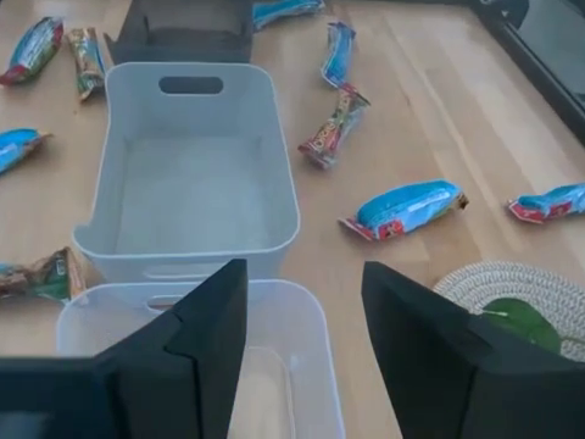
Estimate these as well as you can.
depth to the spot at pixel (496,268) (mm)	341
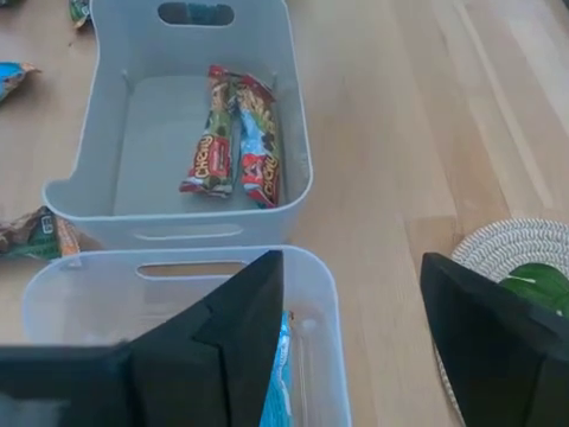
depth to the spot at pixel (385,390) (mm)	232
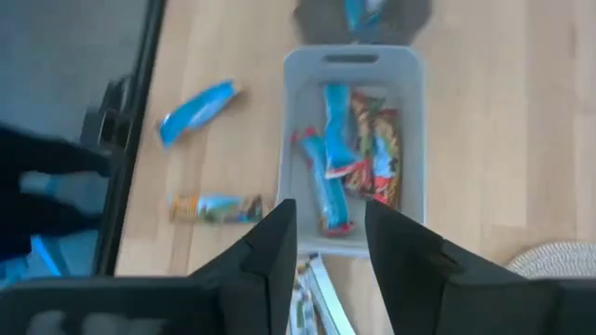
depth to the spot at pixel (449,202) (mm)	338
